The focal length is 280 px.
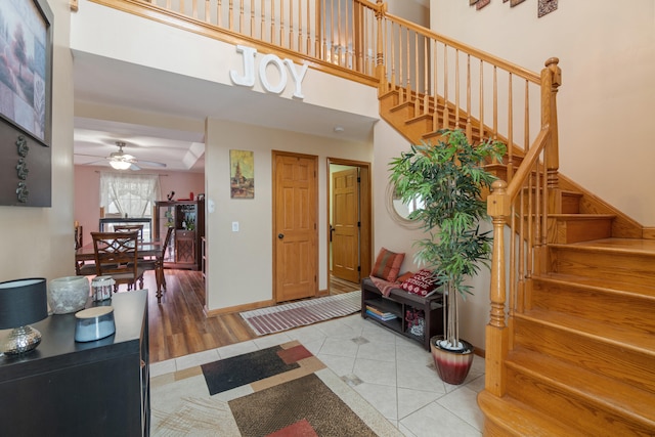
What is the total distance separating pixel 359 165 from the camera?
465 centimetres

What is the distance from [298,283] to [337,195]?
6.54 feet

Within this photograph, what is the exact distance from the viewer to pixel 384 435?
155cm

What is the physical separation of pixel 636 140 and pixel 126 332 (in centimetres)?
379

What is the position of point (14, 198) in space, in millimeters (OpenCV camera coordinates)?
(-1163, -76, 1033)

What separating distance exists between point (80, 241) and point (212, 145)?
376cm

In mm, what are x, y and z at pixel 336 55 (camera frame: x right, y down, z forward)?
(124, -2325, 3969)

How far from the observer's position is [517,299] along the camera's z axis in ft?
5.73

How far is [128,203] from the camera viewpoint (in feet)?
24.9

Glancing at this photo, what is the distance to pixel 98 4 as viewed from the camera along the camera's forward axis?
195cm

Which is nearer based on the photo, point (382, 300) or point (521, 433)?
point (521, 433)

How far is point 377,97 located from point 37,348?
134 inches

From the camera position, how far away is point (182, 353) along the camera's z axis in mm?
2482

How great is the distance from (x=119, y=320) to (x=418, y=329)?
2.37 m

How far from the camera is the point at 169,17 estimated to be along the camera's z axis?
7.11ft

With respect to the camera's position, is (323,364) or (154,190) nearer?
(323,364)

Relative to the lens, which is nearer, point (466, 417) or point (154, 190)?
point (466, 417)

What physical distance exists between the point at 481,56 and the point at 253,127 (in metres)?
2.63

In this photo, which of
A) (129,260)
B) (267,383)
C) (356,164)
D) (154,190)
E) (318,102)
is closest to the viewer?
(267,383)

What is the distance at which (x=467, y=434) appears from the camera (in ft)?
5.10

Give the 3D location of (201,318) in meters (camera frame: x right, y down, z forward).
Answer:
(-1.51, 1.20, 3.31)

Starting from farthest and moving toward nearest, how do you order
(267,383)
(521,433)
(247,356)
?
(247,356) > (267,383) > (521,433)

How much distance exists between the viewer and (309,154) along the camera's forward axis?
4.09 m
